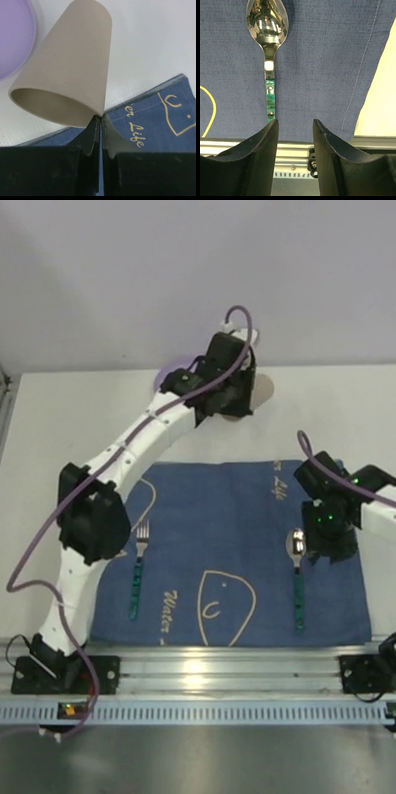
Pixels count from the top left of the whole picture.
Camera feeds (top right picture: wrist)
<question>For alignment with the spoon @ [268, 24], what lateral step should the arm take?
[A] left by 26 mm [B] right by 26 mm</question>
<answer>[A] left by 26 mm</answer>
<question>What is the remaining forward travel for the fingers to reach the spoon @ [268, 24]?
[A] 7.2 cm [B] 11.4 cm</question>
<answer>[A] 7.2 cm</answer>
